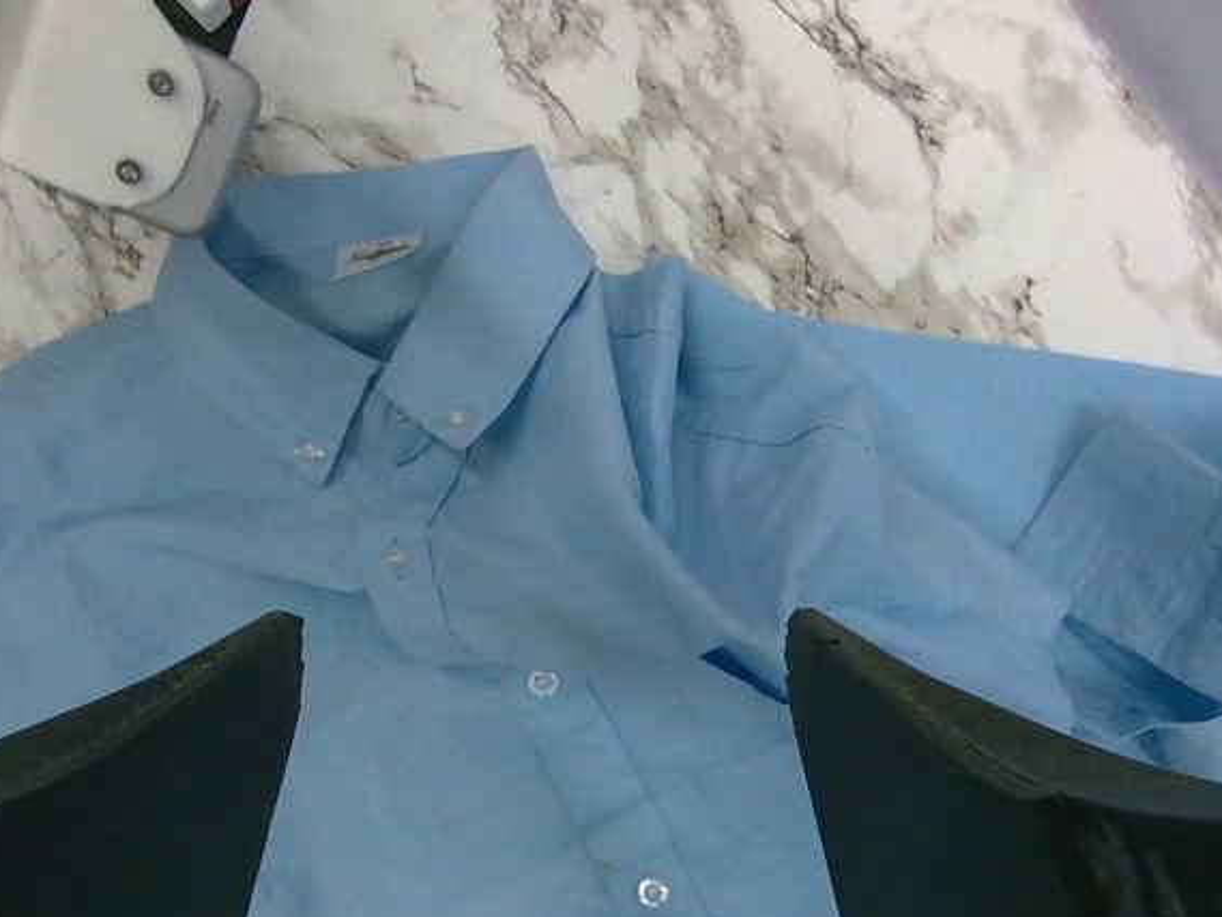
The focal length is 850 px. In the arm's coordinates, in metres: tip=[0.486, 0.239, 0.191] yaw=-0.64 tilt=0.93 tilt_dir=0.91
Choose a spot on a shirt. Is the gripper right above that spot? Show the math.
Shirt: at (591, 647)
Going straight down, the gripper lands at: (544, 608)
Error right in the picture ≈ 0.013 m
Error up in the picture ≈ -0.011 m
Picture right, in the arm's axes = (cos(yaw), sin(yaw)) = (cos(-0.64), sin(-0.64)) = (0.802, -0.597)
Picture up, in the arm's axes = (-sin(yaw), cos(yaw)) = (0.597, 0.802)
Move = error right × picture right + error up × picture up = 0.013 × (0.802, -0.597) + (-0.011) × (0.597, 0.802) = (0.004, -0.017) m
Goal = tip + move = (0.486, 0.239) + (0.004, -0.017) = (0.490, 0.222) m
Length of the move = √(0.004² + (-0.017)²) = 0.017 m
Lined up (within 0.02 m)? 0.017 < 0.02, so yes
